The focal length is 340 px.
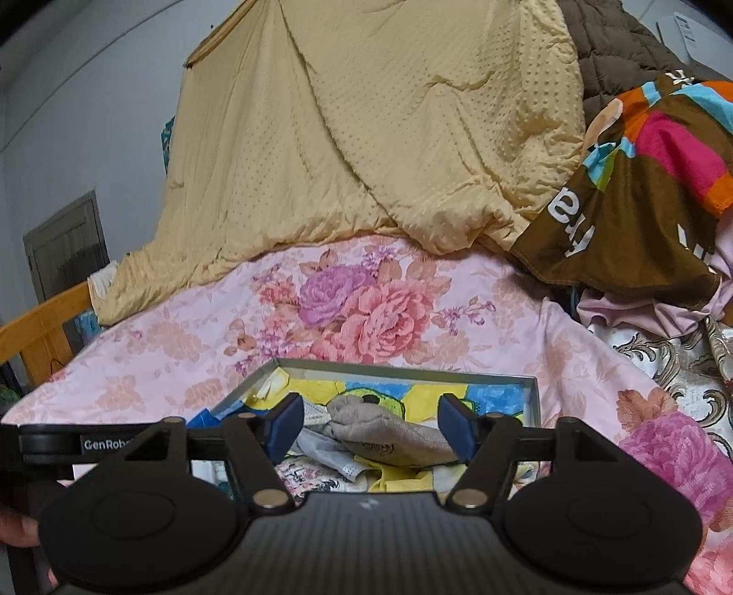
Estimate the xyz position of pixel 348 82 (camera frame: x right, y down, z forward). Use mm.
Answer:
(-57, -614, 729)

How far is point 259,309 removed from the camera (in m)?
0.546

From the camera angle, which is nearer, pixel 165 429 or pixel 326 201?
pixel 165 429

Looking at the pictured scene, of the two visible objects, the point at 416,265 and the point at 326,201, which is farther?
the point at 326,201

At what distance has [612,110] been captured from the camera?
0.375 meters

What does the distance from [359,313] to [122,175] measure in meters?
1.301

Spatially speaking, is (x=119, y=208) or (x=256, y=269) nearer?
(x=256, y=269)

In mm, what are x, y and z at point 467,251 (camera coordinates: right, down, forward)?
(168, -115, 564)

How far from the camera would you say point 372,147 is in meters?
0.692

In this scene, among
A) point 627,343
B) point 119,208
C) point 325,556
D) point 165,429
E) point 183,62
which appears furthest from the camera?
point 119,208

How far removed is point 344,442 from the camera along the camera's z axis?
0.773 ft

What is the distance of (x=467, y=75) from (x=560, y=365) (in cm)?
74.0

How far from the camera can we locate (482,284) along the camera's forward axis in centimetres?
51.7

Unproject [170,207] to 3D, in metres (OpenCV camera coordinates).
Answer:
(-0.619, -0.344, 0.881)

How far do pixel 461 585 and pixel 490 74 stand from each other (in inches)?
34.61

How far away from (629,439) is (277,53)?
113.6 centimetres

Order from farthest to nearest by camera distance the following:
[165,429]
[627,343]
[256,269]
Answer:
[256,269]
[627,343]
[165,429]

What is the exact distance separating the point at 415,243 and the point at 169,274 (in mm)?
539

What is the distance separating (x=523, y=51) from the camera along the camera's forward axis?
45.3cm

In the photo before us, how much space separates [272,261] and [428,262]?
291 millimetres

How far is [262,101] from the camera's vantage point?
2.373 ft

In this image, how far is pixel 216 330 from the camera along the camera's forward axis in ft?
1.694

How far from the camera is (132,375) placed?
38.7cm
